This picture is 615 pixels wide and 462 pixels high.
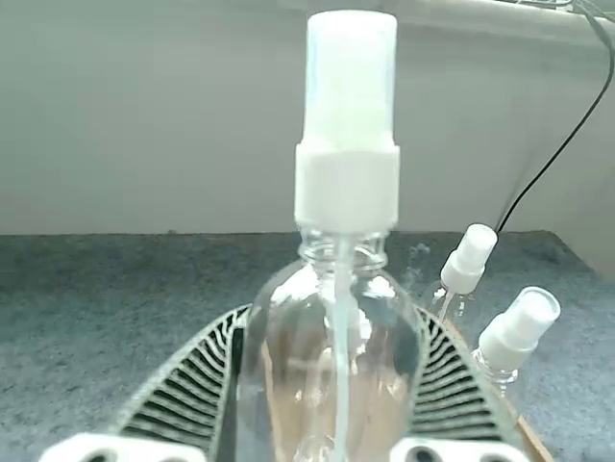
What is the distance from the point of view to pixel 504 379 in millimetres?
220

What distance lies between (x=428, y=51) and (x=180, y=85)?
10.03 inches

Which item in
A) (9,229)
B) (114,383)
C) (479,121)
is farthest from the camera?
(479,121)

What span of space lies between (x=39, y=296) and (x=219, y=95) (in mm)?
247

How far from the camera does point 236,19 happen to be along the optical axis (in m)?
0.40

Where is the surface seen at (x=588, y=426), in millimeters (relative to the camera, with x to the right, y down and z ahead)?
(204, 147, 326)

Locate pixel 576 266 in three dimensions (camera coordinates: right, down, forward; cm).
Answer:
(31.8, 4.3, 53.7)

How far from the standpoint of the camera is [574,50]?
0.48 meters

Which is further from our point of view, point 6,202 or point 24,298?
point 6,202

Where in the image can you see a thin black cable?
[560, 149]

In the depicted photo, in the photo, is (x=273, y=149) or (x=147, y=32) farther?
(x=273, y=149)

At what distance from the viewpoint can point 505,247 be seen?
0.56 meters

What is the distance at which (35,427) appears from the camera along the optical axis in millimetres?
274

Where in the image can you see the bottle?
[332, 357]

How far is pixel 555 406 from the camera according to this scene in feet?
1.11

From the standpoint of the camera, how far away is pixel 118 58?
0.40 meters

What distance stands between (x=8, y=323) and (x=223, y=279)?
177 millimetres

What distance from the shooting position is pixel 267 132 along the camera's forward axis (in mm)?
463

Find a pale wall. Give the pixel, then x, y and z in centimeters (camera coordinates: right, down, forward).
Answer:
[145, 115], at (-17.1, -11.4, 42.9)

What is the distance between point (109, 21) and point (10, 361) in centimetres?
29.2
